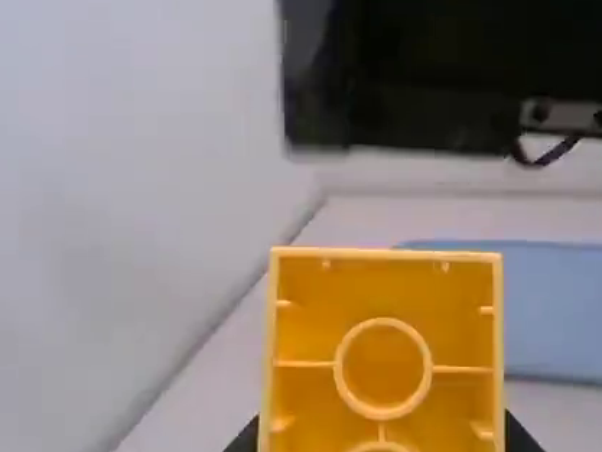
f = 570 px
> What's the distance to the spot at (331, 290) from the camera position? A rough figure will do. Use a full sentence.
From the viewpoint of this photo, the spot at (331, 290) is 3 inches away.
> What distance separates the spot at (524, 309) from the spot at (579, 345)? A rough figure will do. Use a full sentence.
As the crow flies, the spot at (524, 309) to the spot at (579, 345) is 3 inches.
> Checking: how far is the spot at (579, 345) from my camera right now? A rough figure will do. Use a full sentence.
Looking through the camera, the spot at (579, 345) is about 22 inches away.
